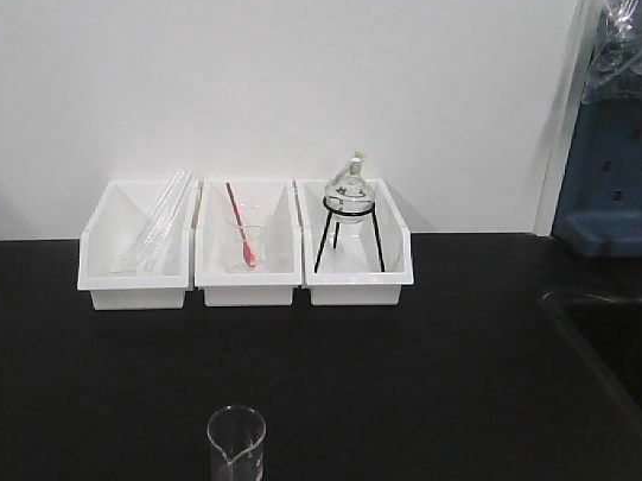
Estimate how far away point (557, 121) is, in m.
0.99
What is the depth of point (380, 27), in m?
0.92
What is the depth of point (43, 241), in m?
1.05
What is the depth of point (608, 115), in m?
0.96
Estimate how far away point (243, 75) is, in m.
0.94
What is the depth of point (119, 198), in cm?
99.9
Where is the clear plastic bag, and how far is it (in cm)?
(621, 71), 85.6 cm
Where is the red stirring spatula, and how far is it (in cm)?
(249, 253), 95.9 cm
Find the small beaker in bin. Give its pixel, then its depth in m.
(234, 258), 0.970 m
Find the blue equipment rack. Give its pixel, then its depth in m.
(603, 210), 1.030 m
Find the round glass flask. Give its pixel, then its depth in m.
(350, 196), 0.915 m
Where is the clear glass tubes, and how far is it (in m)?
(184, 185), 0.989 m
